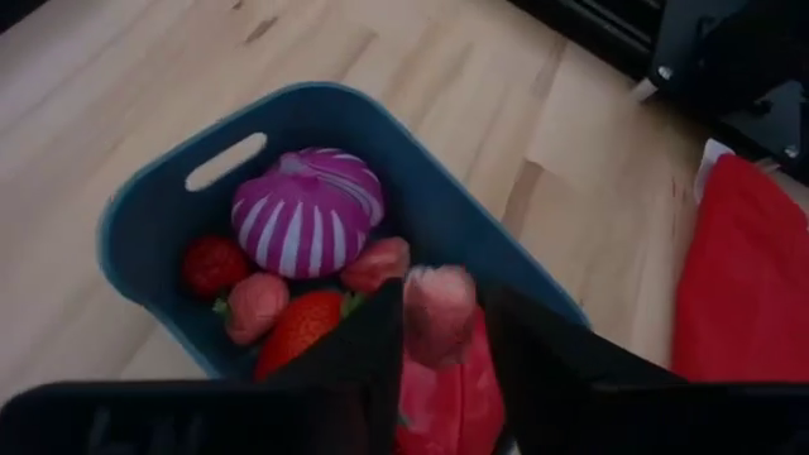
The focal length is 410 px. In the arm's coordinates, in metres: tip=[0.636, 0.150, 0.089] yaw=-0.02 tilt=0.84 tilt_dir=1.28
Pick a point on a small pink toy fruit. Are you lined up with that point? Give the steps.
Small pink toy fruit: pixel (440, 307)
Spot straight below the gripper: (445, 302)
Offset right in the image ≈ -0.005 m
Offset up in the image ≈ -0.003 m
Image right, in the arm's axes = (cos(yaw), sin(yaw)) = (cos(-0.02), sin(-0.02)) = (1.000, -0.020)
Image up, in the arm's axes = (-sin(yaw), cos(yaw)) = (0.020, 1.000)
Move = offset right · image right + offset up · image up = -0.005 · (1.000, -0.020) + (-0.003) · (0.020, 1.000) = (-0.005, -0.003) m
New position = tip + move = (0.636, 0.150) + (-0.005, -0.003) = (0.631, 0.147) m
Length of the move = √((-0.005)² + (-0.003)²) = 0.006 m
Lined up (within 0.02 m)? 0.006 < 0.02, so yes
